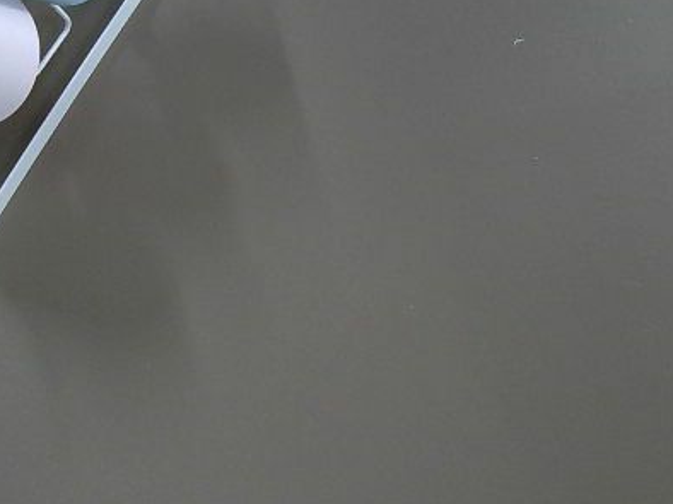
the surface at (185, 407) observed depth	45.8 cm.
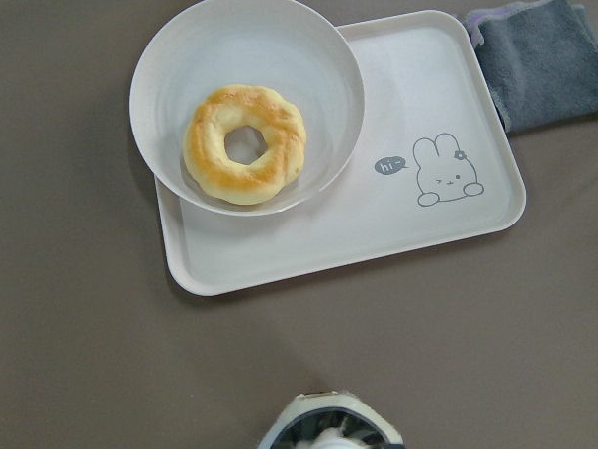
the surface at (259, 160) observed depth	37.5 cm.
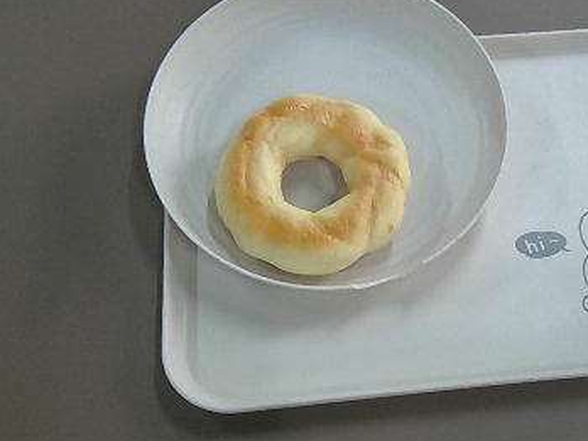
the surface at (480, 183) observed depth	42.5 cm.
